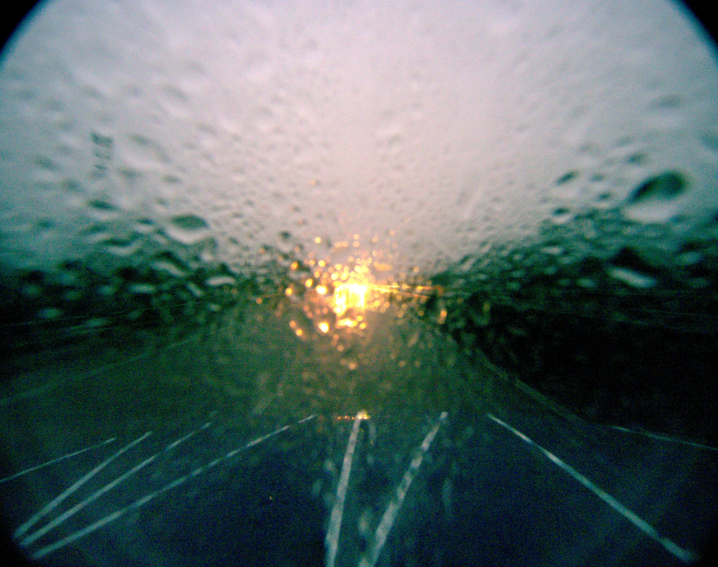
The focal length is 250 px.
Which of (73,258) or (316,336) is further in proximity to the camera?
(73,258)

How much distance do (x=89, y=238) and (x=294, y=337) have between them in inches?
603

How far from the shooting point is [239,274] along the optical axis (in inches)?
1178

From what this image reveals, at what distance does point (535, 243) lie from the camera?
2989 cm

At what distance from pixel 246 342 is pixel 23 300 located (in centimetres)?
992

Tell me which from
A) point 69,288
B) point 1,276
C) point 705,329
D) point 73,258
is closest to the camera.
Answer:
point 705,329

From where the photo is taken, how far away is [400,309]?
14998 millimetres

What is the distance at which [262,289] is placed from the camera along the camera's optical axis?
42382 mm

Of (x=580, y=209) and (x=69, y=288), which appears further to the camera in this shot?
(x=580, y=209)

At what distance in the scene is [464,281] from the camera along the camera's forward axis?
4809 cm

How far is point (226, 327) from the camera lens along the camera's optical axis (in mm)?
10563

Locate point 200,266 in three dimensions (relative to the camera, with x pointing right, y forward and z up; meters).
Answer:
(-12.88, 20.31, 1.59)

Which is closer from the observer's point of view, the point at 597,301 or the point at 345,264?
the point at 345,264

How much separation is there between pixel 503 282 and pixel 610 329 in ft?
103

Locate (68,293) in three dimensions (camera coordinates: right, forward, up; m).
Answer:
(-16.48, 14.22, -0.39)

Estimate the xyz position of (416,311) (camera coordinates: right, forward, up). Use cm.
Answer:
(305, 1363, -136)

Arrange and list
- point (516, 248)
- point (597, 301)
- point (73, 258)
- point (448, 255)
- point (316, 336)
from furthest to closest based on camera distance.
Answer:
point (448, 255)
point (516, 248)
point (597, 301)
point (73, 258)
point (316, 336)

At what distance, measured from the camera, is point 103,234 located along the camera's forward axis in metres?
15.3

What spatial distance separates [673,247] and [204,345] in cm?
3061

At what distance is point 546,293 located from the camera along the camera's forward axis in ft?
89.2

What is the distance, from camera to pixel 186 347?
7.26m

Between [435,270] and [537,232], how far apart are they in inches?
1522

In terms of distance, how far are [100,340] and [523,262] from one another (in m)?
38.7
